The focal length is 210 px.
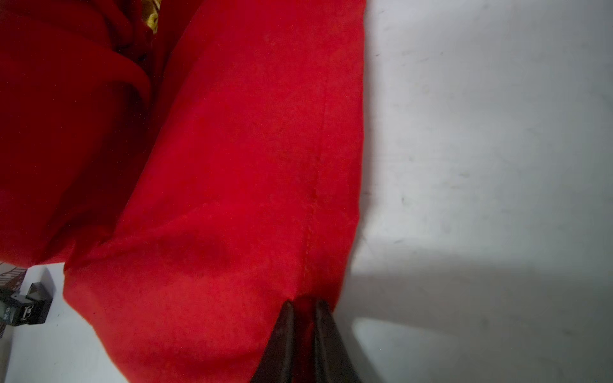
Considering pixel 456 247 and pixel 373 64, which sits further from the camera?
pixel 373 64

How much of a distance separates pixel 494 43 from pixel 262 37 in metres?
0.120

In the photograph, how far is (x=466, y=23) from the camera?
0.092 m

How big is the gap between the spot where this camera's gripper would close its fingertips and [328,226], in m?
0.036

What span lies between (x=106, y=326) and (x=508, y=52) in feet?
0.850

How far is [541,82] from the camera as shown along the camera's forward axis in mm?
75

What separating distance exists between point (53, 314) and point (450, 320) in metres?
0.429

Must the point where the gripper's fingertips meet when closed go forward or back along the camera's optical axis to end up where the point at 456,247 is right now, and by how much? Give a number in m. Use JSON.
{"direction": "back", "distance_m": 0.018}

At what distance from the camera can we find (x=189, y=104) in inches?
6.10

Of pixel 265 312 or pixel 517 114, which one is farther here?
pixel 265 312

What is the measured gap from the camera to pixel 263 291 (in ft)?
0.338

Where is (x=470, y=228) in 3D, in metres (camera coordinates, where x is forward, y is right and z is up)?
(0.075, 0.058, -0.013)

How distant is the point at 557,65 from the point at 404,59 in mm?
51

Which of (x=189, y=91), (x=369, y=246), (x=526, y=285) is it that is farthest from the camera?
(x=189, y=91)

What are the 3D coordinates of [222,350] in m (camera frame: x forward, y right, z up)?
(0.110, -0.043, -0.077)

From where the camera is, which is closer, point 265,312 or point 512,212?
point 512,212

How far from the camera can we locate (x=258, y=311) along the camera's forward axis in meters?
0.103

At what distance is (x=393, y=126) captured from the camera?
0.097m

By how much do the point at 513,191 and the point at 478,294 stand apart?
0.034 m

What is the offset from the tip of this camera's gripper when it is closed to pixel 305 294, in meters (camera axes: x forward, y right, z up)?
(0.001, 0.001, 0.006)

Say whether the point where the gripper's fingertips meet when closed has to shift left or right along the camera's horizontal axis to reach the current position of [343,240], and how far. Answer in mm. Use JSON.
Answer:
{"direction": "right", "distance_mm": 18}

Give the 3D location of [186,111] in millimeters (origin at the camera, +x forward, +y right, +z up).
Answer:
(156, -86, 52)

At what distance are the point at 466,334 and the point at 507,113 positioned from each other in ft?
0.240

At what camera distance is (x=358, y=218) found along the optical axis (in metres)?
0.095

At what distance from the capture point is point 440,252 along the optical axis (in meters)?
0.078

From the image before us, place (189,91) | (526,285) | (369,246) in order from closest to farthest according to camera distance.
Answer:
(526,285) < (369,246) < (189,91)

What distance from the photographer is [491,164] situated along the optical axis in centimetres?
7.6
